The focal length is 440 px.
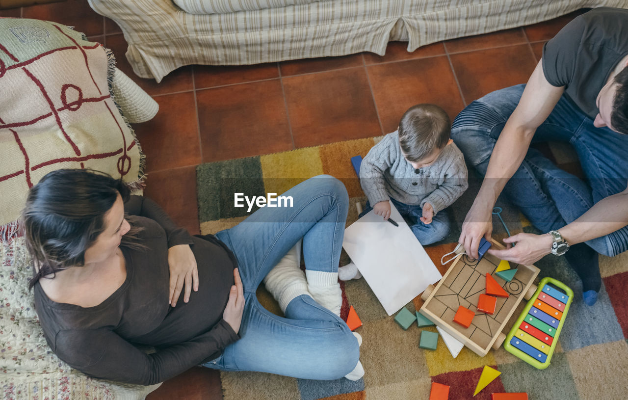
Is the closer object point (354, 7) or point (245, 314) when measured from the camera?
point (245, 314)

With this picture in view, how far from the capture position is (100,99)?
1.36 m

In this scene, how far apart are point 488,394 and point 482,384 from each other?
4 cm

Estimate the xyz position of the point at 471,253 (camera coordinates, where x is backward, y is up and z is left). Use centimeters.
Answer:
(-146, -18, -52)

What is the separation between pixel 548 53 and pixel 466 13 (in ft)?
2.26

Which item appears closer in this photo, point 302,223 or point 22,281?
point 22,281

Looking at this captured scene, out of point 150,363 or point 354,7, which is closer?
point 150,363

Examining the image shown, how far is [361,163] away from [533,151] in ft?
2.10

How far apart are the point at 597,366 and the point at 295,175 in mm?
1223

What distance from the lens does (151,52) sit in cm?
173

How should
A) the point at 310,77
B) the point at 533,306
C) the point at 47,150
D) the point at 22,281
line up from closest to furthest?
the point at 22,281
the point at 47,150
the point at 533,306
the point at 310,77

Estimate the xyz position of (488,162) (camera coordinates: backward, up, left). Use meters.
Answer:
(-1.49, 0.13, -0.59)

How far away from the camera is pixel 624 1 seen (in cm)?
191

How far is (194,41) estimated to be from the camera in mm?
1719

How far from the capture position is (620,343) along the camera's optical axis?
150cm

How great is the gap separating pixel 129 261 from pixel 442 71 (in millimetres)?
1482

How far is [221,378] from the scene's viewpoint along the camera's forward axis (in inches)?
56.1

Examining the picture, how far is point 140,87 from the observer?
5.39 ft

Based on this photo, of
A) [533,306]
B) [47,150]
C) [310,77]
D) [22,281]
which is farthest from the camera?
[310,77]

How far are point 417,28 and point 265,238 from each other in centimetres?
113

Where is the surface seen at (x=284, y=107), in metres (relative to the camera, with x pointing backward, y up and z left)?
(-1.82, 0.38, 0.12)

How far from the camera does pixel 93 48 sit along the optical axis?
1.38m

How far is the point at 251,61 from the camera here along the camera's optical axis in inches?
72.8
